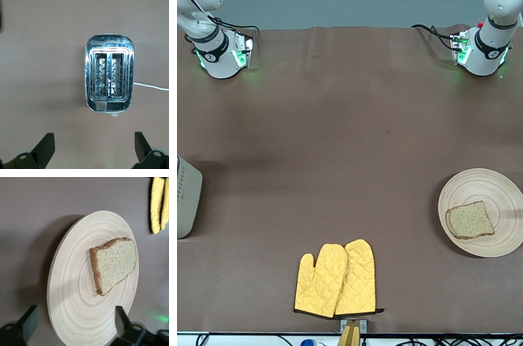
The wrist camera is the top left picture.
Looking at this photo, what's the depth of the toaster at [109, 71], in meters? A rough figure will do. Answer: About 0.43 m
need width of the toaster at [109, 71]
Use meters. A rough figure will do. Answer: About 0.15 m
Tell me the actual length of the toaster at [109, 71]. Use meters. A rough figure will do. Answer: About 0.25 m
